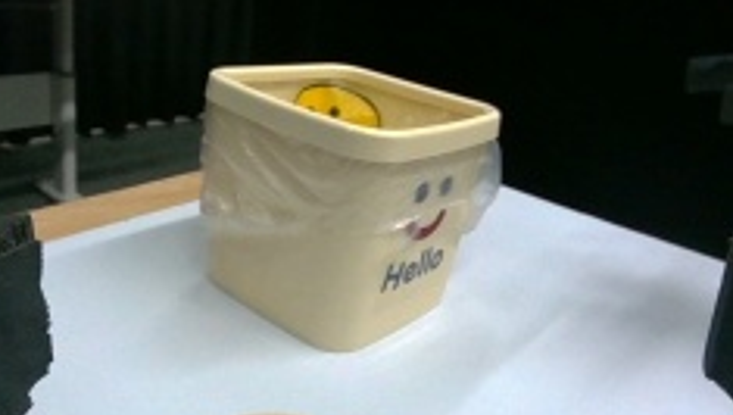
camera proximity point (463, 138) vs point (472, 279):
Point (463, 138)
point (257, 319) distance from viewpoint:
45.4 centimetres
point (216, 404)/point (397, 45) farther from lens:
Point (397, 45)
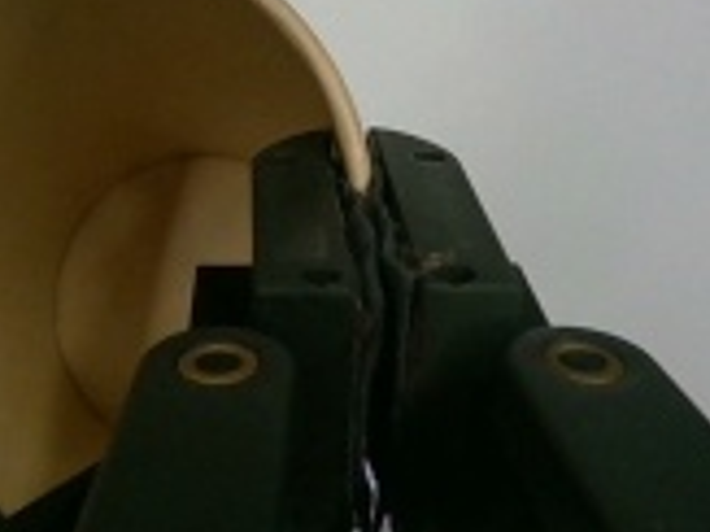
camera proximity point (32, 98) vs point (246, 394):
Point (246, 394)
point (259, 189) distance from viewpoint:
9.9 centimetres
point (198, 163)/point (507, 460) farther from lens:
Point (198, 163)
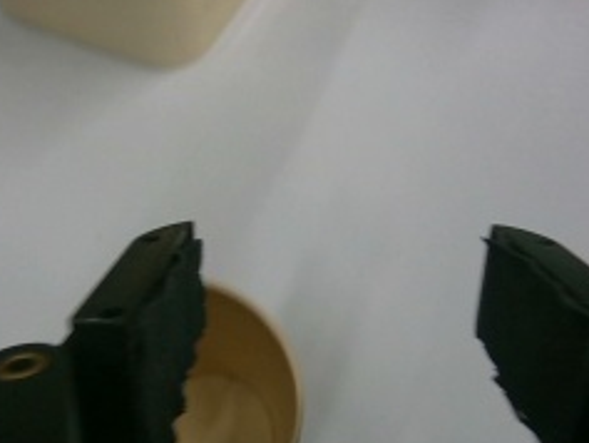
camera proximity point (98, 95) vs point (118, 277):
Point (118, 277)
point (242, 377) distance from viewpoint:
22.8 centimetres
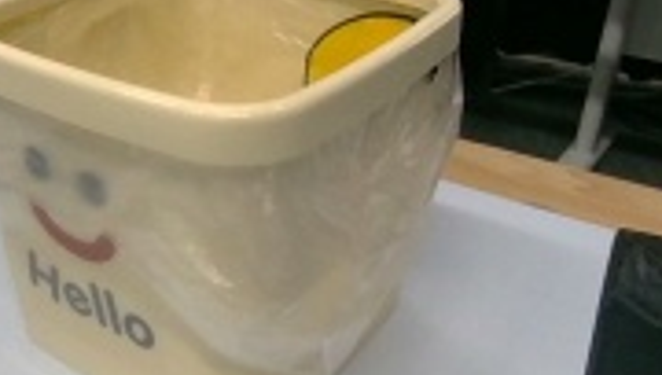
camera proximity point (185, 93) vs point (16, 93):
Point (16, 93)
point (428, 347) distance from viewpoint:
37.4 centimetres
